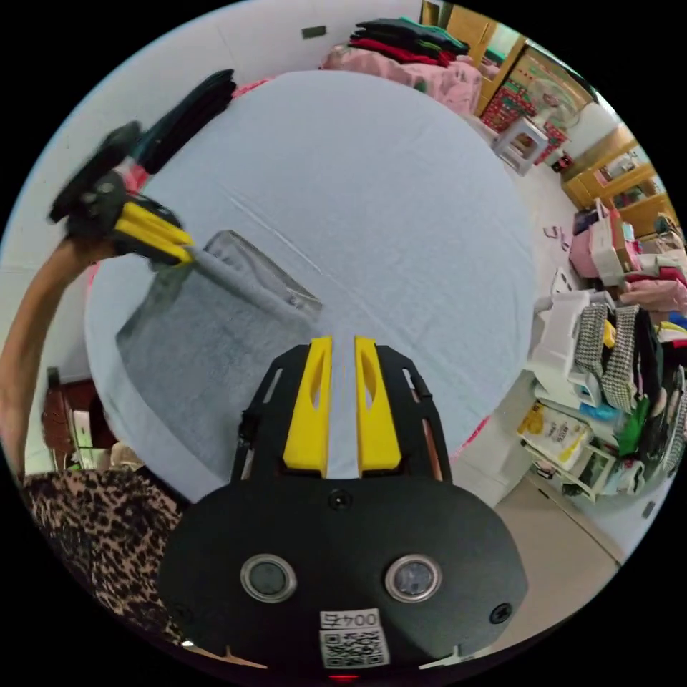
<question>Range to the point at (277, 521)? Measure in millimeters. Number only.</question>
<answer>39</answer>
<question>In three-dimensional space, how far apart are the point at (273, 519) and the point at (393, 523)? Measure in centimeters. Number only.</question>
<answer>3.2</answer>
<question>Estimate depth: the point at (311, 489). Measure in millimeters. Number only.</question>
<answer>47</answer>
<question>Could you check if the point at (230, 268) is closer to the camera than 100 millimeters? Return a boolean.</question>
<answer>False</answer>
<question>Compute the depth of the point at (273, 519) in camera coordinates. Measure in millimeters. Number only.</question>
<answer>39</answer>
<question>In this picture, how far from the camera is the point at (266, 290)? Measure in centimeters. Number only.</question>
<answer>26.0</answer>
